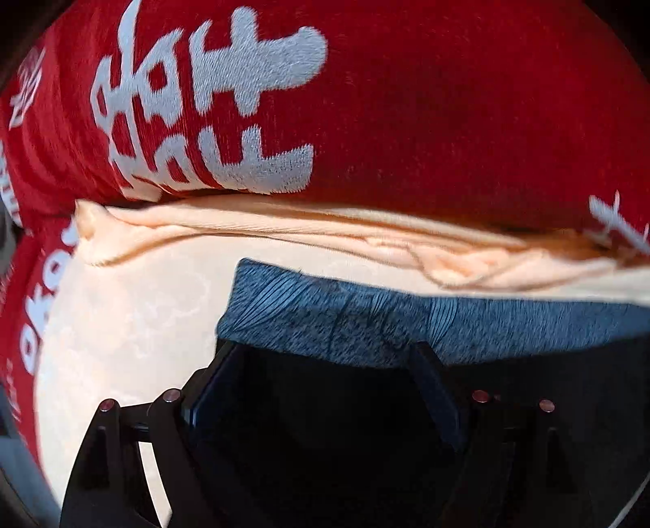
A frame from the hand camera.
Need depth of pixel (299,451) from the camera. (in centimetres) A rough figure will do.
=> approx. 11 cm
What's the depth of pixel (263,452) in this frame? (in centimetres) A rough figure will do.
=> approx. 10 cm
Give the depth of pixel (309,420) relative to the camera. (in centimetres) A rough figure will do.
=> approx. 11 cm
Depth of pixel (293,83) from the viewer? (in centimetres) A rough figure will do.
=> approx. 7 cm
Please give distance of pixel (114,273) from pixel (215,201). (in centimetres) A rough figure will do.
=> approx. 12 cm
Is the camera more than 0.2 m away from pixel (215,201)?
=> nope
